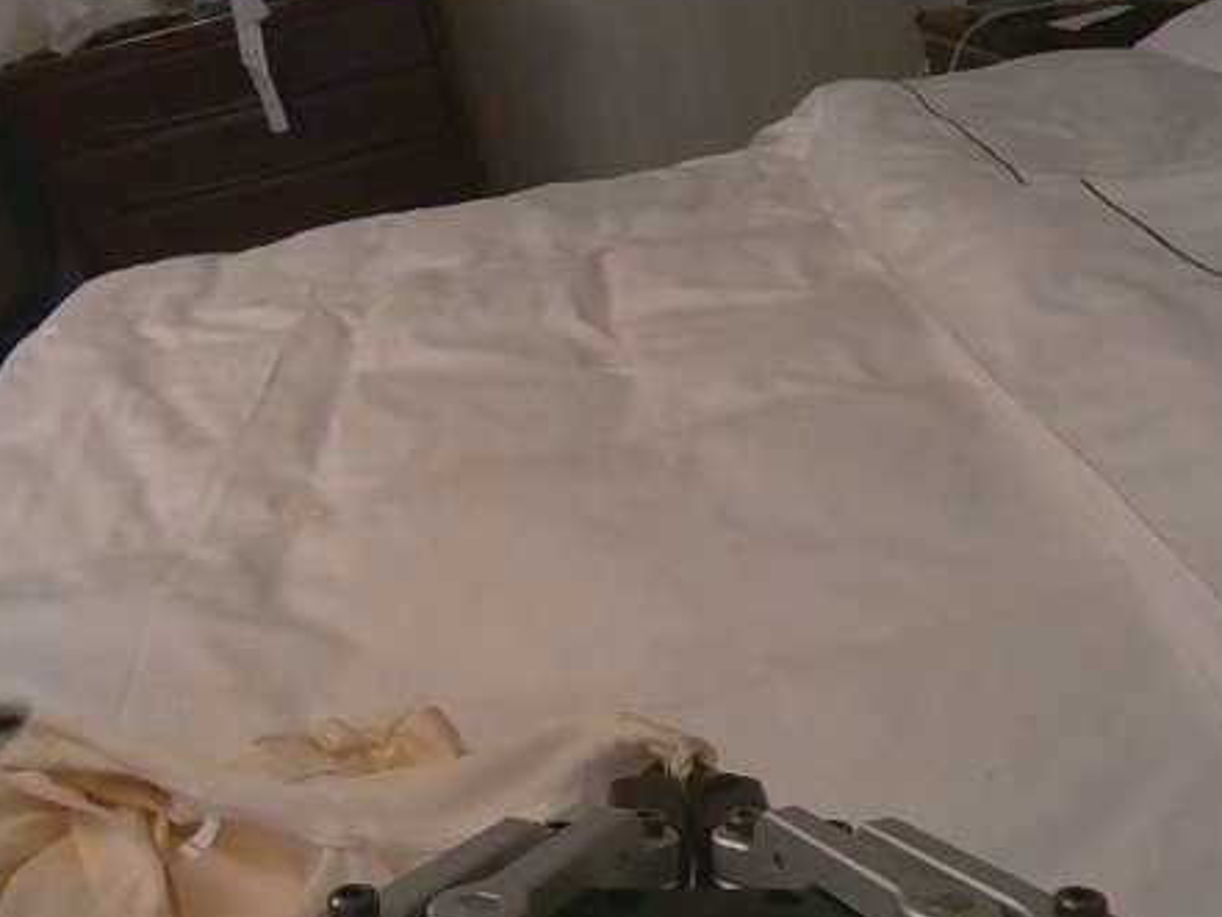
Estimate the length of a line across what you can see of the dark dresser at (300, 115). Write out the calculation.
Actual size ≈ 113.5 cm
Edge pixels: (42, 178), (451, 79)
Size in pixels = √((451 − 42)² + (178 − 79)²) = 421 px
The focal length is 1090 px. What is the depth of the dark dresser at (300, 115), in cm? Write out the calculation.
Distance = focal length × actual size ÷ size in pixels = 1090 × 113.5 ÷ 421 = 293.9 cm
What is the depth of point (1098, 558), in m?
0.598
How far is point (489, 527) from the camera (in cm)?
78.7
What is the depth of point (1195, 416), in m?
0.630
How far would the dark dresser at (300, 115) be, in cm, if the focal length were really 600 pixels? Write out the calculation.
Distance = focal length × actual size ÷ size in pixels = 600 × 113.5 ÷ 421 = 161.8 cm
